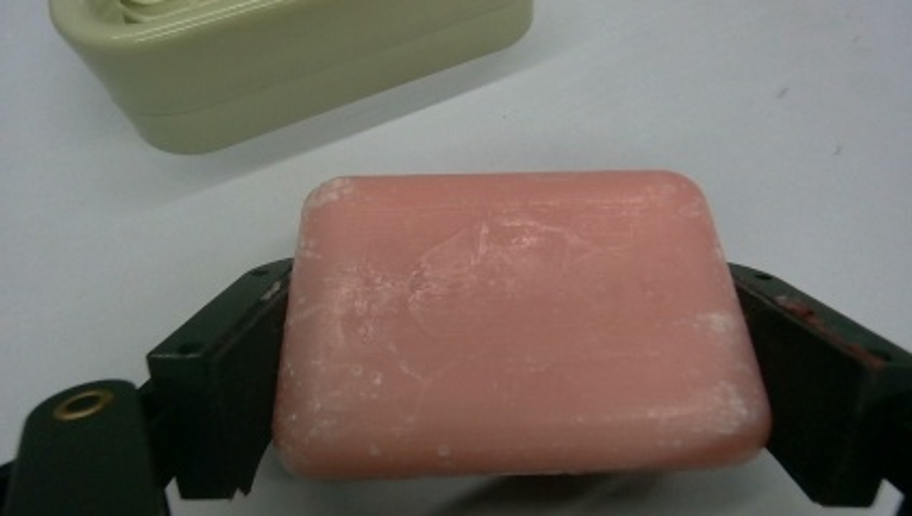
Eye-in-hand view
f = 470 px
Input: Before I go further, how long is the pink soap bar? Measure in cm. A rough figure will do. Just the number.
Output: 7
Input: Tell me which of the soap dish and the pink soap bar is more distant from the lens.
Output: soap dish
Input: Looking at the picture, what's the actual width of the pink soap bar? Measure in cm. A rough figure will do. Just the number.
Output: 5
